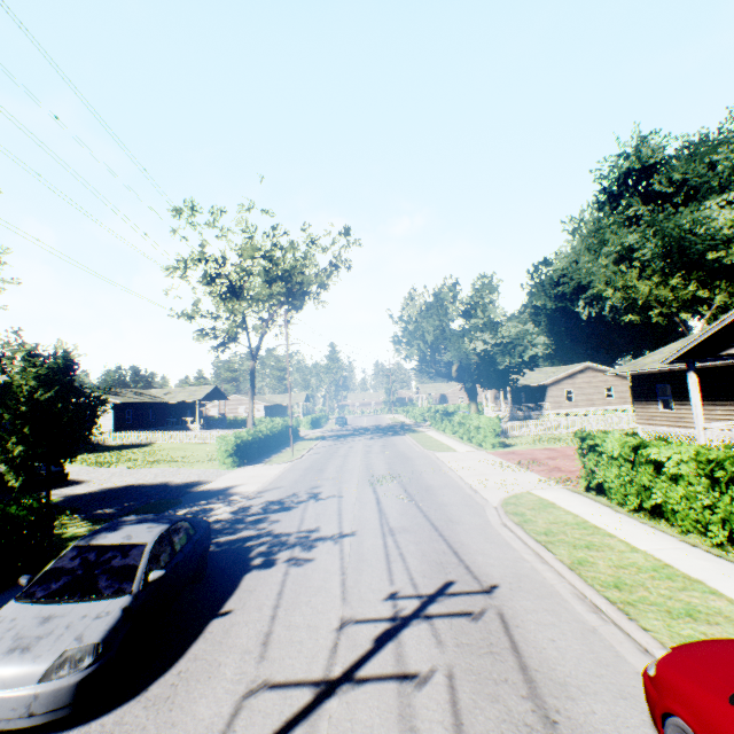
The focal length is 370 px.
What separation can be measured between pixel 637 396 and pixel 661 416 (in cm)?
210

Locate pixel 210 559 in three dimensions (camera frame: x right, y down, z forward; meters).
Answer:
(-4.02, 4.94, 9.43)

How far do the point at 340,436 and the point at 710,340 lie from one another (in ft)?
112

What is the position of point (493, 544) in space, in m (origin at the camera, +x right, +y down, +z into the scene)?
(3.15, 4.41, 9.12)

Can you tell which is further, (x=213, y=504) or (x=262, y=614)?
(x=213, y=504)

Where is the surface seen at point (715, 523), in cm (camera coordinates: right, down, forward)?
(764, 344, 805)

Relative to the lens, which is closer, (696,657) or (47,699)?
(696,657)

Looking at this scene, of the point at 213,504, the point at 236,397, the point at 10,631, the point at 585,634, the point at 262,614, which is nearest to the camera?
the point at 10,631

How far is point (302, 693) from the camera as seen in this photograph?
4793mm

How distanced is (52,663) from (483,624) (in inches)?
235

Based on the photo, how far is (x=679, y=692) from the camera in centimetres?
335

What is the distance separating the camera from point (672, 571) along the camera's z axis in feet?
23.0

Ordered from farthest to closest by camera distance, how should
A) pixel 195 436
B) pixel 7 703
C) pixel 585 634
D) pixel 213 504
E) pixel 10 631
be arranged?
pixel 195 436, pixel 213 504, pixel 585 634, pixel 10 631, pixel 7 703

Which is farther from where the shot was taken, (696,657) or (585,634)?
(585,634)

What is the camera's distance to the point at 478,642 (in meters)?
5.53

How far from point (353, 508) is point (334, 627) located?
6.82 meters

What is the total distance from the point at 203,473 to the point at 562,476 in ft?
63.6

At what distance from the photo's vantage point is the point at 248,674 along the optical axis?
519cm

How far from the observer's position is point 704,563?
7.23 meters

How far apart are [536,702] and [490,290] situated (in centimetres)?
3187

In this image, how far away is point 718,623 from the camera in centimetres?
544

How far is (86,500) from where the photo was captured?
1584 cm

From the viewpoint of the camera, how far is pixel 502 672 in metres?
4.91
